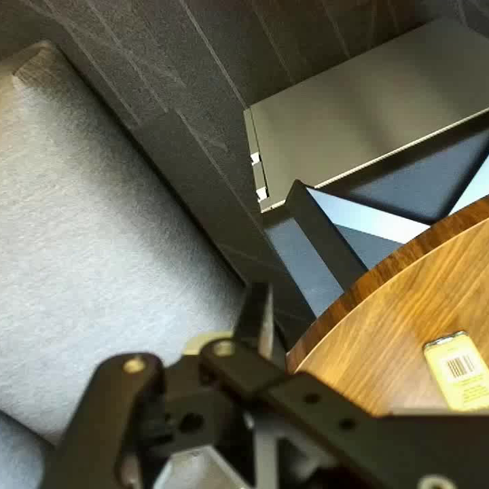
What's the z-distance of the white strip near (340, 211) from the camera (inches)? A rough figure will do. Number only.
34
